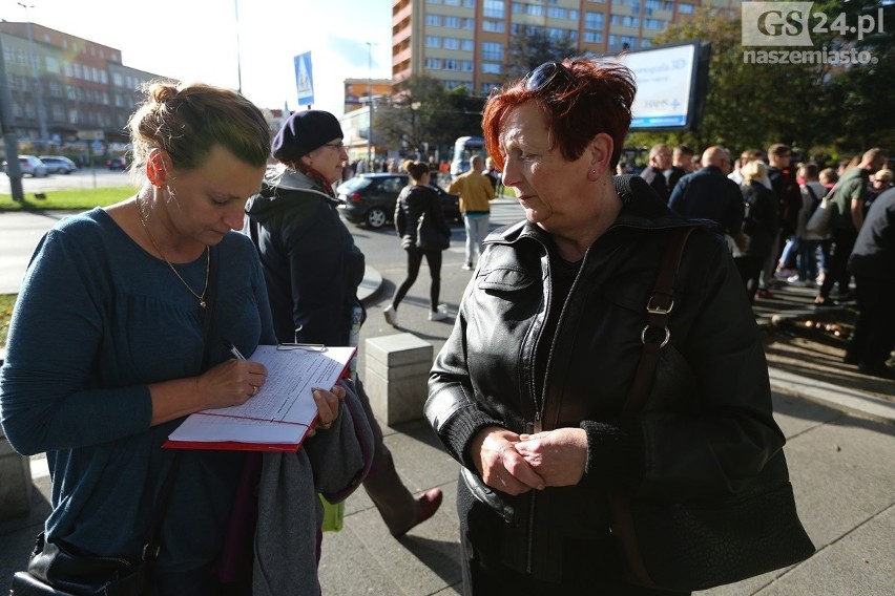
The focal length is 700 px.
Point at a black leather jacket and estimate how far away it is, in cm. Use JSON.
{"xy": [599, 375], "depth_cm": 107.8}
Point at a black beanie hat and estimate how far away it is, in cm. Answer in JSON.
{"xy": [305, 134], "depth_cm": 199.4}
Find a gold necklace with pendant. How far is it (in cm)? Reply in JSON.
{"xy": [172, 267], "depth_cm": 116.2}
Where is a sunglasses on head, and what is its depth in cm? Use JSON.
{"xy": [546, 76], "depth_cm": 116.3}
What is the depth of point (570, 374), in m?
1.091
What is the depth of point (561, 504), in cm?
114.5
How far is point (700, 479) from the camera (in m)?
1.024
